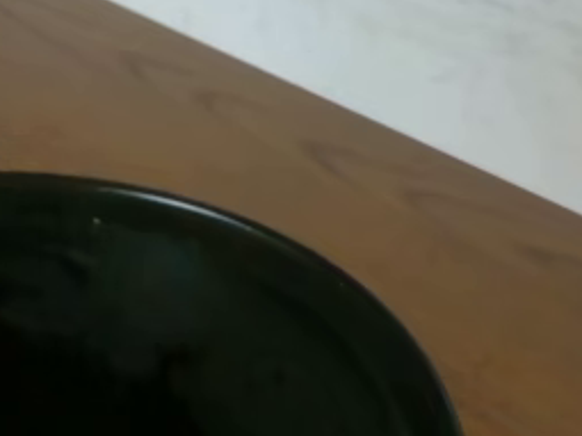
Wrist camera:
- Estimate how far from the lens the point at column 448, row 220 is. I need it in centimetres. Round it. Just the number.
= 54
- what's the real distance the point at column 448, row 220 to the point at column 348, row 329
I need it in centimetres. Round it. Just the number.
= 18
- the depth at the point at column 516, row 74 (centimetres)? Round it. Just the number.
= 59
- Please report the distance between the lens and the point at column 21, row 170. I need it in centimetres. Round it. Just the number.
= 50
- Report the depth value at the point at column 348, row 329. I need it in centimetres. Round it. Just the number.
= 39
- how far away is the point at column 3, row 179 from the camera in this shot
I need it in centimetres. Round it. Just the number.
= 44
- Guess how far the point at column 131, row 49 is from the lens. I need it in centimetres. Round it. Just the number.
= 71
